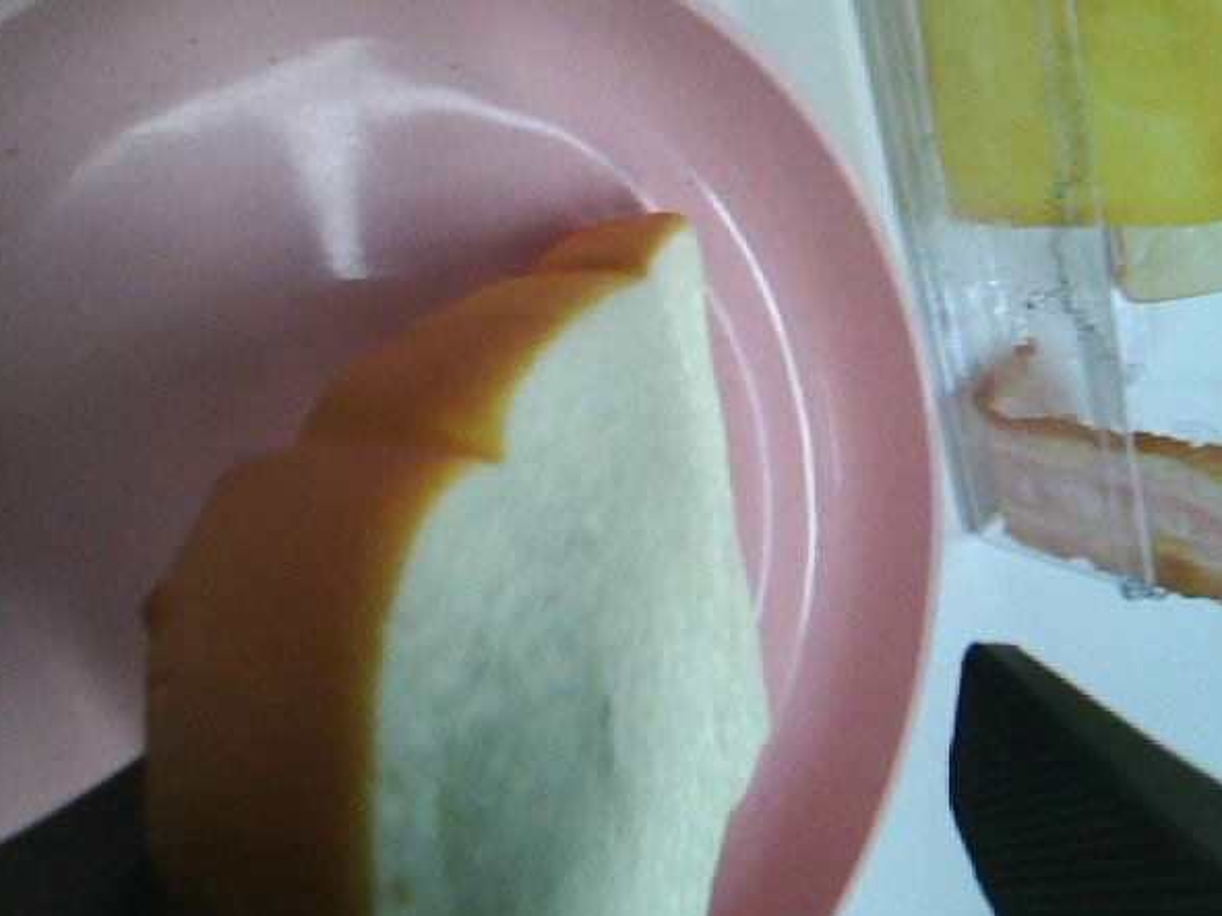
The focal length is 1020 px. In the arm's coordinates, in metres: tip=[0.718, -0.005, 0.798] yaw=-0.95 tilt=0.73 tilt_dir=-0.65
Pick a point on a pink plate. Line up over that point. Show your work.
Pink plate: pixel (230, 195)
Going straight down, the gripper lands at: (384, 592)
Error right in the image ≈ -0.021 m
Error up in the image ≈ 0.062 m
Image right, in the arm's axes = (cos(yaw), sin(yaw)) = (cos(-0.95), sin(-0.95)) = (0.582, -0.813)
Image up, in the arm's axes = (-sin(yaw), cos(yaw)) = (0.813, 0.582)
Move = error right × image right + error up × image up = -0.021 × (0.582, -0.813) + 0.062 × (0.813, 0.582) = (0.038, 0.053) m
Target = tip + move = (0.718, -0.005) + (0.038, 0.053) = (0.756, 0.048) m
Distance to move = √(0.038² + 0.053²) = 0.065 m
Lined up to begin with (within 0.02 m)? 0.065 ≥ 0.02, so no
